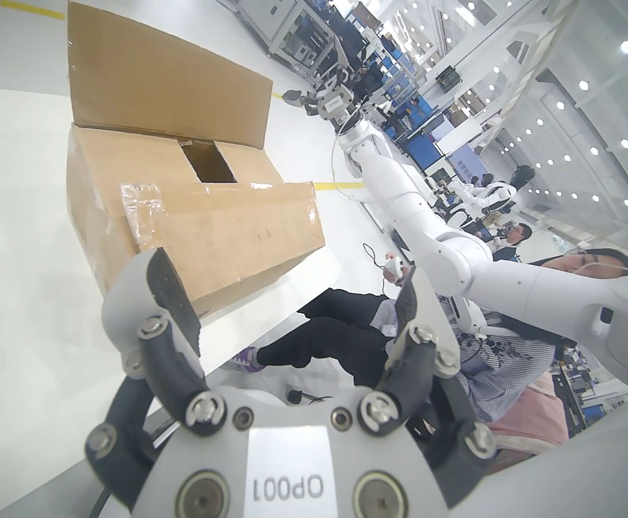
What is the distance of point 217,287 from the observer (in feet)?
0.83

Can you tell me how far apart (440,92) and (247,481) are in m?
8.84

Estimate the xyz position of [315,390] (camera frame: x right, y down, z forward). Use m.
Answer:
(0.092, 0.712, 1.224)

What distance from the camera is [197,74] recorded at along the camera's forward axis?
0.996 ft

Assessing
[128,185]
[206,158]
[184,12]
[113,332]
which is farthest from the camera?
[184,12]

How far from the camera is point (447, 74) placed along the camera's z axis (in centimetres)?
609.9

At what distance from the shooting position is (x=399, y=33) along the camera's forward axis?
5.89m

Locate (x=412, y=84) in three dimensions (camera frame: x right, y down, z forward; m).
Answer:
(3.237, -4.857, 6.401)

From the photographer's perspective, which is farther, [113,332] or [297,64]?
[297,64]

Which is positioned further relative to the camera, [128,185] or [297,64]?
[297,64]

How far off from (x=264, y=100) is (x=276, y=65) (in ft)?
14.47

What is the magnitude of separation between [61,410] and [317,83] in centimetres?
587.1

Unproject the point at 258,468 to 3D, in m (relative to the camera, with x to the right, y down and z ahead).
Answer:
(-0.009, 0.046, 0.049)

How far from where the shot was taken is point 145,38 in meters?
0.24

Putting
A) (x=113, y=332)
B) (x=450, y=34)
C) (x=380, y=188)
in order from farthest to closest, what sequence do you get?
(x=450, y=34) → (x=380, y=188) → (x=113, y=332)

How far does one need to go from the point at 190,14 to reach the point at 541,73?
7.90 meters

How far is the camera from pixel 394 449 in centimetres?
5.3

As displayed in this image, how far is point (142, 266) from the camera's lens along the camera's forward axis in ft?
0.31

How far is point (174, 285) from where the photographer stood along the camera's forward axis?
0.341 ft

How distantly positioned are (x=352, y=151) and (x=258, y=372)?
3.055 ft

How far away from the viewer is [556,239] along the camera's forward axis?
5098mm

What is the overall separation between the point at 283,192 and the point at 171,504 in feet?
1.26

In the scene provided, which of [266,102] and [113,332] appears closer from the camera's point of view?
[113,332]
